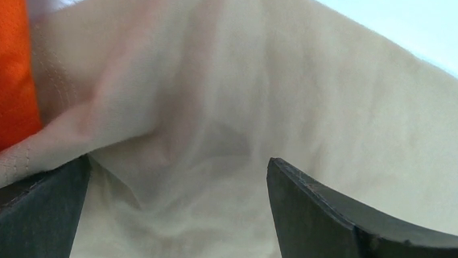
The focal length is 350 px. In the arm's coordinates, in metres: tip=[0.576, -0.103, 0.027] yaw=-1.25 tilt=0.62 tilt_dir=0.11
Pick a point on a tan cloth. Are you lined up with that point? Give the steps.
Tan cloth: at (205, 75)
Where the gripper would land if it went straight down: (175, 161)
Gap right in the image ~ 0.013 m
Gap up in the image ~ 0.038 m
Image right, in the arm's axes = (cos(yaw), sin(yaw)) = (cos(-1.25), sin(-1.25)) = (0.315, -0.949)
Image up, in the arm's axes = (-sin(yaw), cos(yaw)) = (0.949, 0.315)
Move = gap right * image right + gap up * image up = 0.013 * (0.315, -0.949) + 0.038 * (0.949, 0.315) = (0.040, 0.000) m
Target = tip + move = (0.576, -0.103) + (0.040, 0.000) = (0.616, -0.103) m
Length of the move = sqrt(0.040**2 + 0.000**2) = 0.040 m
Lined up (within 0.02 m)? 0.040 >= 0.02, so no
